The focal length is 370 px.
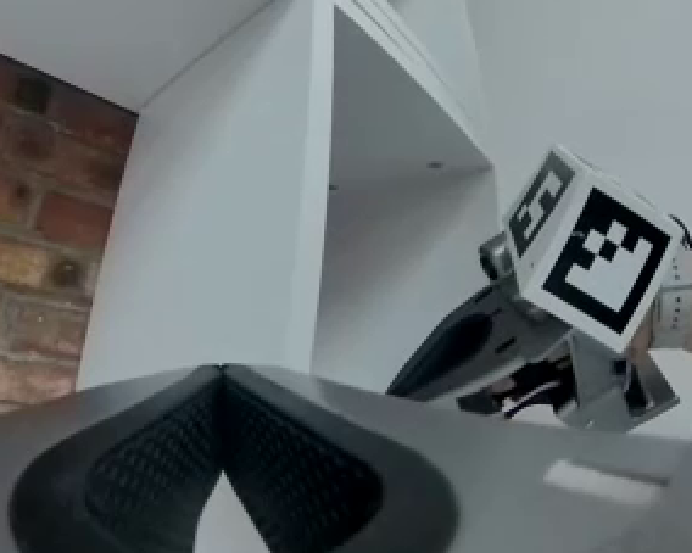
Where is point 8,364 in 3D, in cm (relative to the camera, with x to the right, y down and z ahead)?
(-30.4, 10.3, 25.7)

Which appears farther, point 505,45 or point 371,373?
point 505,45

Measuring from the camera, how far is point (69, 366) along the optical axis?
30.9 cm

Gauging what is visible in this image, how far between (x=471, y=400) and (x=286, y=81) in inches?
7.71

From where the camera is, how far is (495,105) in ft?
2.35

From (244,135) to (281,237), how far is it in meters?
0.07

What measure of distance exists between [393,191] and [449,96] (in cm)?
15.6

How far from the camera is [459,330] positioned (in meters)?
0.26

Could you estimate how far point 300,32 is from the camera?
0.15 meters

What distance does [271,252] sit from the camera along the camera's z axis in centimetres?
14.2

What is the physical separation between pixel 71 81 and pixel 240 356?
0.29 meters

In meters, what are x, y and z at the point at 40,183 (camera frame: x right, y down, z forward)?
(-0.296, -0.080, 0.269)

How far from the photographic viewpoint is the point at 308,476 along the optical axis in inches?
3.15

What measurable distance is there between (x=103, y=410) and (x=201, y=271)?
10.9cm

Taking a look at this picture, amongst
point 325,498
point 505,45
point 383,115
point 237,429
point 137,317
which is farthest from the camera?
point 505,45

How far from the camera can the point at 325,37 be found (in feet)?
0.50

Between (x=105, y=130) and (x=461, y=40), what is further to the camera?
(x=461, y=40)

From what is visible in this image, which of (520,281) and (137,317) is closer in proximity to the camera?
(520,281)

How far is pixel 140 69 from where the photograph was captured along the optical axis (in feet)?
0.74

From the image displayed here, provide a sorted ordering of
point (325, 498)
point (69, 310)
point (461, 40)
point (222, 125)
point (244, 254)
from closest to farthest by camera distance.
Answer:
point (325, 498) < point (244, 254) < point (222, 125) < point (69, 310) < point (461, 40)

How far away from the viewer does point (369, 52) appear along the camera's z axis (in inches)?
7.84

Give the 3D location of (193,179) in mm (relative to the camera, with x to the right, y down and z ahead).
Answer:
(-85, -54, 190)

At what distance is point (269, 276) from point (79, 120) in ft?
1.09
